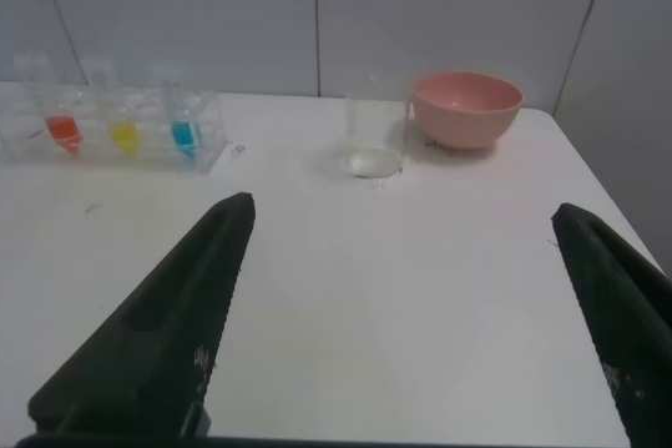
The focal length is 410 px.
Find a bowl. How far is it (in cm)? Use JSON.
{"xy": [470, 94], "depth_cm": 59.2}
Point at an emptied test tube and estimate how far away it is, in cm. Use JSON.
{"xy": [33, 66], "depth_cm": 67.2}
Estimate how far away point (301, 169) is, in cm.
50.5
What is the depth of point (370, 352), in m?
0.30
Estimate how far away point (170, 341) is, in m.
0.07
